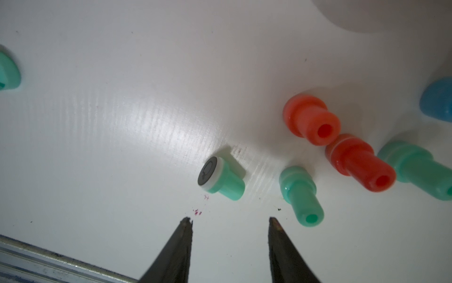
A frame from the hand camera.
left/right distance from the fingertips to the small green plastic stamp at <299, 189>
Answer: 50 millimetres to the right or so.
Forward gap along the gripper's pointing direction between gripper tips and the small green plastic stamp at <299, 189>?
Answer: About 27 millimetres along the axis.
wrist view, fingers at the round red plastic cap at <309, 121>, up or down?
Answer: Needs to go up.
What forward distance along the tool axis separates the fingertips from the round red plastic cap at <309, 121>?
Answer: About 23 millimetres.
how far is the round red plastic cap at <309, 121> off the gripper centerline, left or right?
Answer: Just about 45 millimetres to the right.
